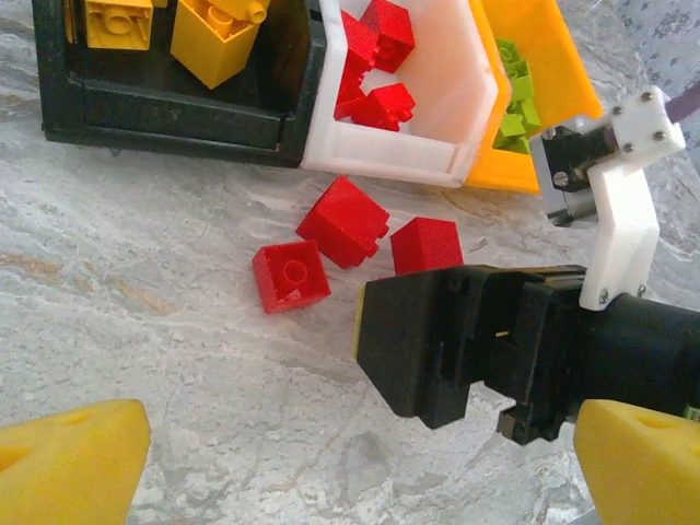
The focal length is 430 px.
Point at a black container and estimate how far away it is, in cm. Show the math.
Pixel: (105, 97)
Edges: (39, 83), (317, 83)
Size in the image = 317 - 39 = 278 px
Physical size ≈ 12.1 cm
Depth = focal length · physical size / size in the image = 430 · 12.1 / 278 = 18.7 cm
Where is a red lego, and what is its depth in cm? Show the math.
Pixel: (346, 221)
Edges: (317, 202), (377, 250)
Size in the image = √((377 - 317)² + (250 - 202)²) = 77 px
Physical size ≈ 4.4 cm
Depth = focal length · physical size / size in the image = 430 · 4.4 / 77 = 24.6 cm
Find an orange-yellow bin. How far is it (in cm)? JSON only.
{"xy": [533, 24], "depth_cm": 37.7}
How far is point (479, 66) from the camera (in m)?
0.276
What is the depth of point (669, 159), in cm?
56.5
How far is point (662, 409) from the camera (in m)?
0.133
